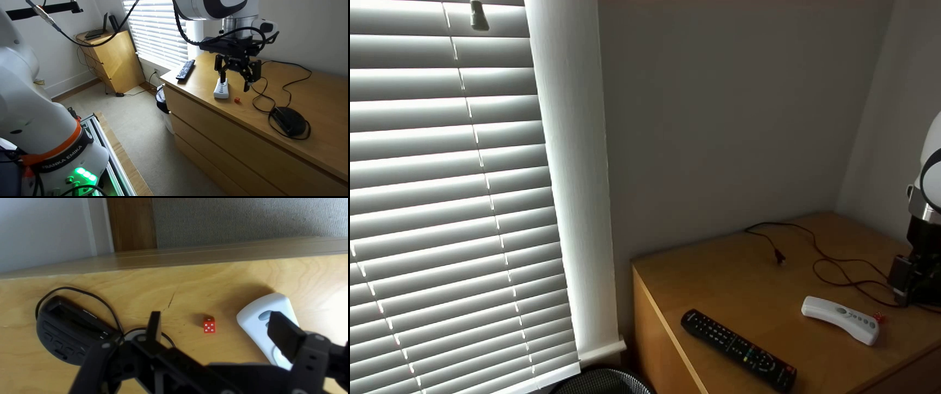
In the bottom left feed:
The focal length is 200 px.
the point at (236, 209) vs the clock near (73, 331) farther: the point at (236, 209)
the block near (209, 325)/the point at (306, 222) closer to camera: the block near (209, 325)
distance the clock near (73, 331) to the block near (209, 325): 16.5 centimeters
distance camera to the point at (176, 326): 27.1 centimeters
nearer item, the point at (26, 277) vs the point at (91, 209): the point at (26, 277)
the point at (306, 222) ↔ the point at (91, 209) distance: 94.7 centimeters
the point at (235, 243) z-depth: 84.0 centimeters
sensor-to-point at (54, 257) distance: 59.3 centimeters
